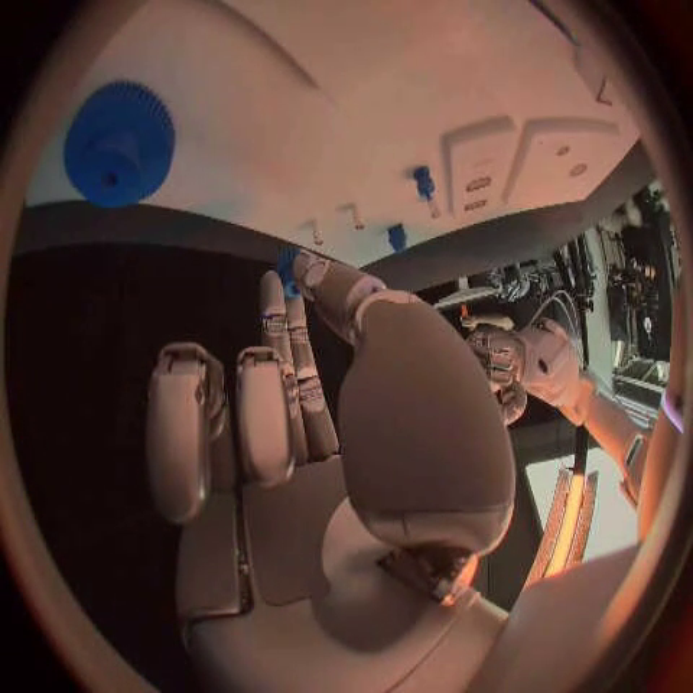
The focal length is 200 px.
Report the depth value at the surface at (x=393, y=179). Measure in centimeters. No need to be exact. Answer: 13 centimeters
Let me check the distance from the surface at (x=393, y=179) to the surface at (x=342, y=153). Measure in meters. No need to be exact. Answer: 0.05 meters
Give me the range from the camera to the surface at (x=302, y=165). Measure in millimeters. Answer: 104 millimeters
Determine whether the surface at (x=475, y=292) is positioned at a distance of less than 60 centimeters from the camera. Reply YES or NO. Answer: NO
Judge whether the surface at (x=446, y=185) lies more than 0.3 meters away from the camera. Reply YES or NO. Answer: NO
